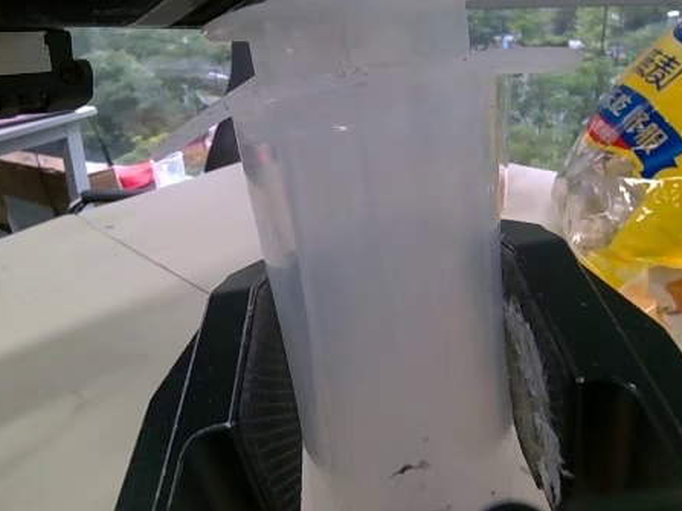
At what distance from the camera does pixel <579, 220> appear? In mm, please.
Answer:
approx. 344 mm
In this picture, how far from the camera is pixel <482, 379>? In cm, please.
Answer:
approx. 8.2 cm
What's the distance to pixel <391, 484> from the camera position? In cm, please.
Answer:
approx. 8.5 cm
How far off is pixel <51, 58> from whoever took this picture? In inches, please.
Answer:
approx. 4.6 in
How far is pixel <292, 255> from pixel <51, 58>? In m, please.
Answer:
approx. 0.074 m
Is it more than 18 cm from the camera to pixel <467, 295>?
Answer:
nope
